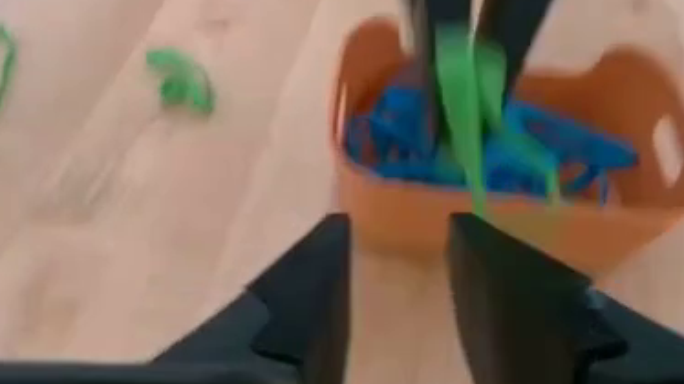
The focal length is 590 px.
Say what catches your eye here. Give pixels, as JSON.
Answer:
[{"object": "held band", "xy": [474, 103]}]

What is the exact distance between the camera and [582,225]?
231mm

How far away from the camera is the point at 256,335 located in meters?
0.065

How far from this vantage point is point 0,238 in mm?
266

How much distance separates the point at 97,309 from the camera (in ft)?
0.819

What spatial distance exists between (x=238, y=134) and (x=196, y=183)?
3.6cm

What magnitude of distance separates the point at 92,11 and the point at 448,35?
307 mm

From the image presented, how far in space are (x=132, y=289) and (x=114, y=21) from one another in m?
0.183

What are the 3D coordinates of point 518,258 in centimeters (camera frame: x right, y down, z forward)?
(2.5, 0.9, 8.6)

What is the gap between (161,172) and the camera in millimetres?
292

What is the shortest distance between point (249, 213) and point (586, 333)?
0.227 metres

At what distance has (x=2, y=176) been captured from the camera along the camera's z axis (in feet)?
0.935

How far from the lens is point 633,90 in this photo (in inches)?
11.05

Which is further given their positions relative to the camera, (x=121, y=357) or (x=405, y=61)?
(x=405, y=61)

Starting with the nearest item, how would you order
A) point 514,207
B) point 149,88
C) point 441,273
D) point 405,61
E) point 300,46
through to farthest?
point 514,207 < point 441,273 < point 405,61 < point 149,88 < point 300,46

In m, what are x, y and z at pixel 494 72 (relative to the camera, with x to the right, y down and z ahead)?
(0.031, -0.025, 0.120)

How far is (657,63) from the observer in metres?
0.269
